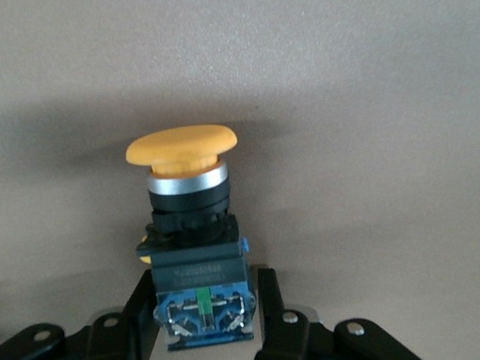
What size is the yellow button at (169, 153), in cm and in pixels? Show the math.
Actual size: about 4.0 cm
Edges: (127, 159), (235, 144)
Size in the image = sqrt((235 - 127)^2 + (159 - 144)^2) = 109 px
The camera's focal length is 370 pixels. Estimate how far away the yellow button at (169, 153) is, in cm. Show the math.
Distance from the camera = focal length * actual size / size in the image = 370 * 4.0 / 109 = 13.6 cm
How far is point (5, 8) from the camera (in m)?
0.137
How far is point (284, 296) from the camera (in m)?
0.165
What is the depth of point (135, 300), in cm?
13.2
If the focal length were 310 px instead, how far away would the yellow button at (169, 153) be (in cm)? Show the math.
Distance from the camera = focal length * actual size / size in the image = 310 * 4.0 / 109 = 11.4 cm
